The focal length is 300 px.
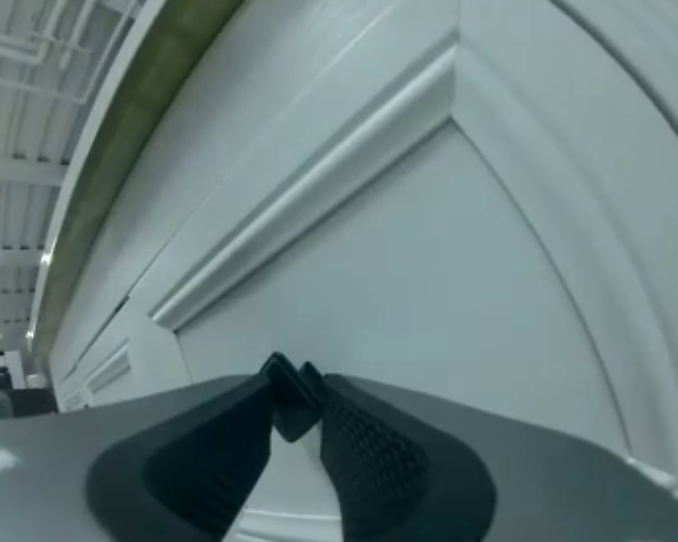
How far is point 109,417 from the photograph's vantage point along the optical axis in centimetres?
6.0

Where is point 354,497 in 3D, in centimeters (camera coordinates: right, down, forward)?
(0.8, 8.0, 9.4)

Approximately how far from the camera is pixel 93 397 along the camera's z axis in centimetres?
30.8

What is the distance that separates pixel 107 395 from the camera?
0.888 ft

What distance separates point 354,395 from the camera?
9.4 centimetres

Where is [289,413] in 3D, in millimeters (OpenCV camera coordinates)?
(-19, 60, 120)

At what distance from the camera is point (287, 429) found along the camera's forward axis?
4.76 inches

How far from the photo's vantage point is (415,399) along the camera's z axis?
3.48 inches

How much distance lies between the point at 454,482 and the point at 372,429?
0.104ft

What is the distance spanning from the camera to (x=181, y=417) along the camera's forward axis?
2.69 inches

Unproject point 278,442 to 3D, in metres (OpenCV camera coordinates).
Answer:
(-0.027, 0.085, 0.135)

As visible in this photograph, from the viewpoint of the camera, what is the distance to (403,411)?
0.08 metres

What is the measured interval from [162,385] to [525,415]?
0.21 metres

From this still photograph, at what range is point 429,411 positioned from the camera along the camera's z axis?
8.1cm
